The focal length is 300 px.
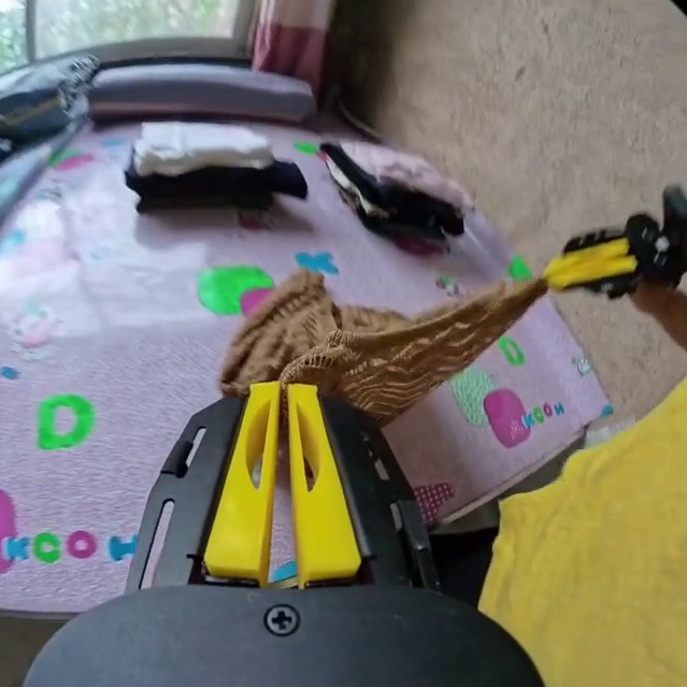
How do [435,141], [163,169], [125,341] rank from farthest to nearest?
[435,141] > [163,169] > [125,341]

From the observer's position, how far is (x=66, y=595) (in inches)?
6.74

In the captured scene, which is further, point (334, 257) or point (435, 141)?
point (435, 141)

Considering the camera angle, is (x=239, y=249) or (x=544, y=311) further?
(x=544, y=311)

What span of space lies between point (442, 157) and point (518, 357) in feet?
2.715

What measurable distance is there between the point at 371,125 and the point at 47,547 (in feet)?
6.190

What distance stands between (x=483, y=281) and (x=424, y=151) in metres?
0.654

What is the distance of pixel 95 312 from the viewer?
40.8 centimetres

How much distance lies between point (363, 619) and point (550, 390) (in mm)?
904

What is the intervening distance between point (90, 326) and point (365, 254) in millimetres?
618

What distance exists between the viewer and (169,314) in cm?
45.9

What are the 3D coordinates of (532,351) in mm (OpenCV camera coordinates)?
(552, 5, 803)

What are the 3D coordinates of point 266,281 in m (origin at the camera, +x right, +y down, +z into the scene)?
(-0.148, -0.125, 0.578)

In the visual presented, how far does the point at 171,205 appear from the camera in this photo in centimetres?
60.7

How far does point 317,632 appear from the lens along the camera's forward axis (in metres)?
0.038

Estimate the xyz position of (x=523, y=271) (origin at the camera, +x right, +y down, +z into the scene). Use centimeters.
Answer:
(57.6, -24.2, 88.6)

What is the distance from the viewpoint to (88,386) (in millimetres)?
339

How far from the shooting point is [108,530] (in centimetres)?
24.7

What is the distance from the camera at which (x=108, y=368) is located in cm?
36.6

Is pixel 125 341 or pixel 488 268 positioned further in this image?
pixel 488 268

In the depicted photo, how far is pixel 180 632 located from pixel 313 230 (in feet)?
2.566

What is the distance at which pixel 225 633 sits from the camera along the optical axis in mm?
34

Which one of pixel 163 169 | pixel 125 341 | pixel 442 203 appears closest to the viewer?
pixel 125 341
